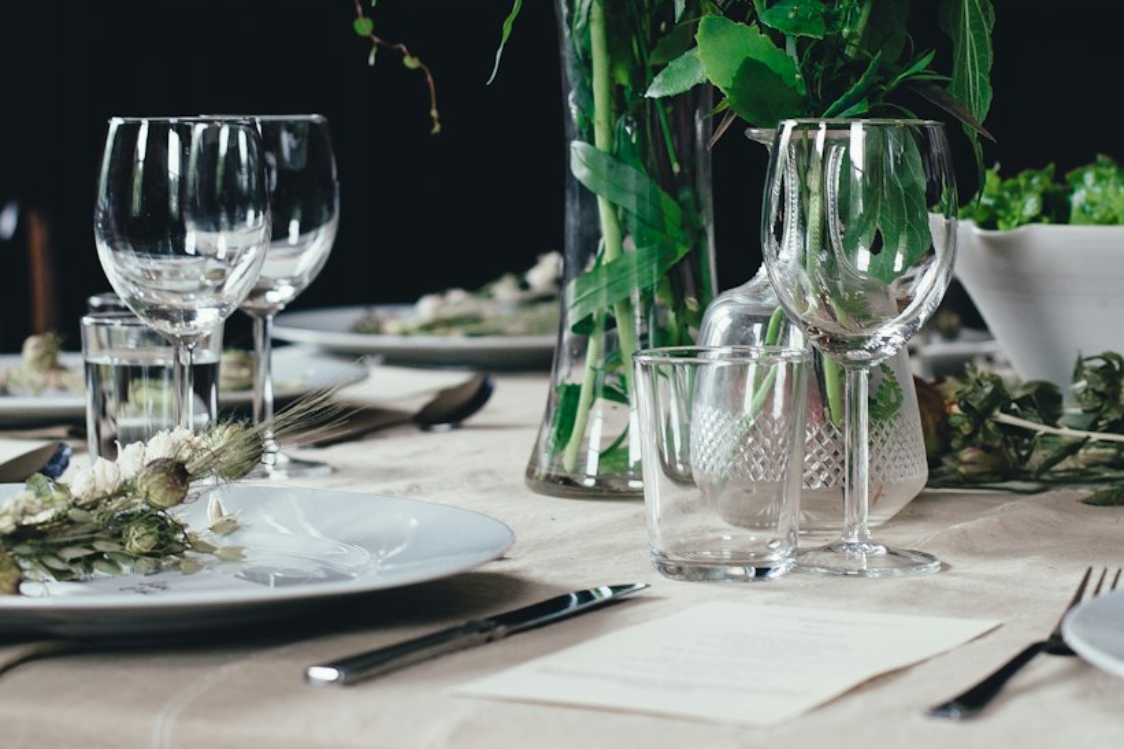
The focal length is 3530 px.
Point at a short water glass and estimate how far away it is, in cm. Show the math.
Location: (722, 458)
Edge pixels: (722, 349), (723, 579)
Size in the image = √((723 - 722)² + (579 - 349)²) = 230 px
Actual size ≈ 9.5 cm
Depth = focal length × actual size / size in the image = 3530 × 9.5 / 230 = 145.8 cm
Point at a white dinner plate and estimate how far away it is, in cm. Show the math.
Location: (412, 343)
Edge pixels: (277, 326), (552, 358)
Size in the image = √((552 - 277)² + (358 - 326)²) = 277 px
Actual size ≈ 17.3 cm
Depth = focal length × actual size / size in the image = 3530 × 17.3 / 277 = 220.5 cm
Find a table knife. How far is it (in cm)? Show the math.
Location: (466, 636)
Edge pixels: (310, 681), (646, 586)
Size in the image = √((646 - 310)² + (681 - 586)²) = 349 px
Actual size ≈ 13.1 cm
Depth = focal length × actual size / size in the image = 3530 × 13.1 / 349 = 132.5 cm
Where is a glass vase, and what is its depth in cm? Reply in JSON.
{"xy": [618, 221], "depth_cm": 166.3}
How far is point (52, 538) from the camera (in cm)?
137.4
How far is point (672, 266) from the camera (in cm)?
166.2
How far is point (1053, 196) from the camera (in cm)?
188.4
